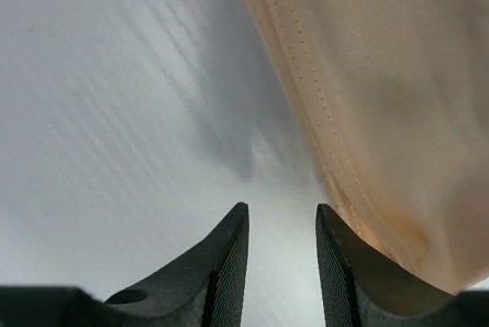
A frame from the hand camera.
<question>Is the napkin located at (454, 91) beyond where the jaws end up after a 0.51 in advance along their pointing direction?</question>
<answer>yes</answer>
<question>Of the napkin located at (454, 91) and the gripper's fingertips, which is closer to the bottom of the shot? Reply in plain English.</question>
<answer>The gripper's fingertips are nearer the bottom of the shot than the napkin located at (454, 91).</answer>
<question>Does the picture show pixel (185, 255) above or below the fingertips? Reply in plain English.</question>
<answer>In the picture, pixel (185, 255) is below the fingertips.</answer>
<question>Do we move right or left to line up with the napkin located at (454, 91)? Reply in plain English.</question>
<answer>right</answer>
